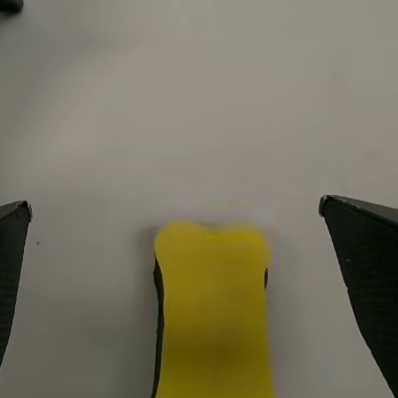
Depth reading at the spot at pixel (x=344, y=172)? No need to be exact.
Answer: approximately 189 mm
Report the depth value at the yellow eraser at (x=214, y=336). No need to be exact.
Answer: approximately 144 mm
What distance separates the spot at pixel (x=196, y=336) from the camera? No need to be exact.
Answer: approximately 143 mm
